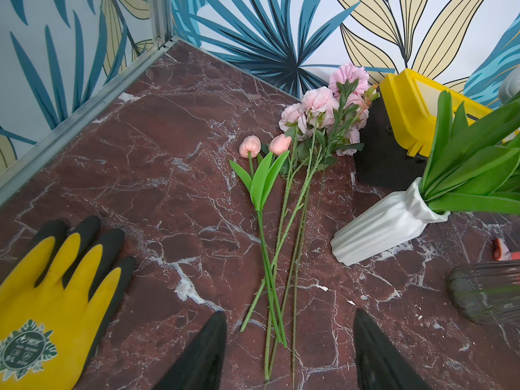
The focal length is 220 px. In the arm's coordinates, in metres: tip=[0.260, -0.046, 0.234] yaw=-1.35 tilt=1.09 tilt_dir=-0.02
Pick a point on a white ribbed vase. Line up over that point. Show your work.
White ribbed vase: at (383, 229)
Where the gripper would land: (215, 334)
Gap right in the picture ≈ 0.177 m
Gap up in the picture ≈ 0.108 m
Picture right, in the arm's axes = (cos(yaw), sin(yaw)) = (cos(-1.35), sin(-1.35)) = (0.219, -0.976)
Picture up, in the arm's axes = (-sin(yaw), cos(yaw)) = (0.976, 0.219)
Move = gap right · picture right + gap up · picture up = 0.177 · (0.219, -0.976) + 0.108 · (0.976, 0.219) = (0.144, -0.149) m
Goal = tip + move = (0.260, -0.046) + (0.144, -0.149) = (0.404, -0.195) m
Distance to move = √(0.144² + (-0.149)²) = 0.207 m
Lined up to begin with (within 0.02 m)? 0.207 ≥ 0.02, so no
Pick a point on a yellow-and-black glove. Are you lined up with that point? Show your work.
Yellow-and-black glove: at (46, 287)
Where the gripper would land: (215, 334)
Gap right in the picture ≈ -0.175 m
Gap up in the picture ≈ 0.036 m
Picture right, in the arm's axes = (cos(yaw), sin(yaw)) = (cos(-1.35), sin(-1.35)) = (0.219, -0.976)
Picture up, in the arm's axes = (-sin(yaw), cos(yaw)) = (0.976, 0.219)
Move = gap right · picture right + gap up · picture up = -0.175 · (0.219, -0.976) + 0.036 · (0.976, 0.219) = (-0.003, 0.179) m
Goal = tip + move = (0.260, -0.046) + (-0.003, 0.179) = (0.257, 0.133) m
Distance to move = √((-0.003)² + 0.179²) = 0.179 m
Lined up (within 0.02 m)? 0.179 ≥ 0.02, so no
